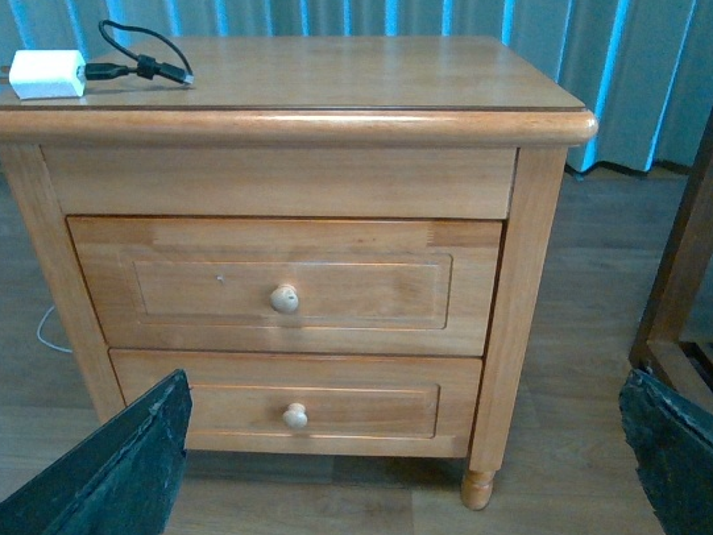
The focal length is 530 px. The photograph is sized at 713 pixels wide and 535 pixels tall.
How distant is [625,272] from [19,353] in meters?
1.200

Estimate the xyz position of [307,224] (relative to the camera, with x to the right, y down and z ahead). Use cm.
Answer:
(-4.0, -3.6, 43.6)

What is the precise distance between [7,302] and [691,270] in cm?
123.5

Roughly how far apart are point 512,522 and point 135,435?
2.196 feet

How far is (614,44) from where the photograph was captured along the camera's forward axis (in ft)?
4.620

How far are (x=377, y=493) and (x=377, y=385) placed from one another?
0.223 m

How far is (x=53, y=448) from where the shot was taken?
0.743 metres

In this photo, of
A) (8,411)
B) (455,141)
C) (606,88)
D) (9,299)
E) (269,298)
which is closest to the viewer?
(455,141)

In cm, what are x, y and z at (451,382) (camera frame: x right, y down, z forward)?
(9.5, 11.6, 52.7)

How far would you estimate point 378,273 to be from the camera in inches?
18.09

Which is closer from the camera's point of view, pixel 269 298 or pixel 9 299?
pixel 269 298

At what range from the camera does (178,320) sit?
499 millimetres

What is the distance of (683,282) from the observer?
76.6 centimetres

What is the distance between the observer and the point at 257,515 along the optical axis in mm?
650

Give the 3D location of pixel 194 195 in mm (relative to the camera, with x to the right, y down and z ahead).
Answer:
(-132, -58, 425)

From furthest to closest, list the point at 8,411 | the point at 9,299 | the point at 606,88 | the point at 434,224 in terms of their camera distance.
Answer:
the point at 606,88, the point at 9,299, the point at 8,411, the point at 434,224

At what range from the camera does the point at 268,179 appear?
1.360ft

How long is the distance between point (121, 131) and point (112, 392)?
0.296m

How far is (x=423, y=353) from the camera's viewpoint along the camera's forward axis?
508mm

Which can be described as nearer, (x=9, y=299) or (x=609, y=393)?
(x=609, y=393)

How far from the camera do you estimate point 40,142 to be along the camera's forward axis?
1.308 ft

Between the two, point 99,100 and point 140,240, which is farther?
point 140,240

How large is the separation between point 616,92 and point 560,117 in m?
1.317
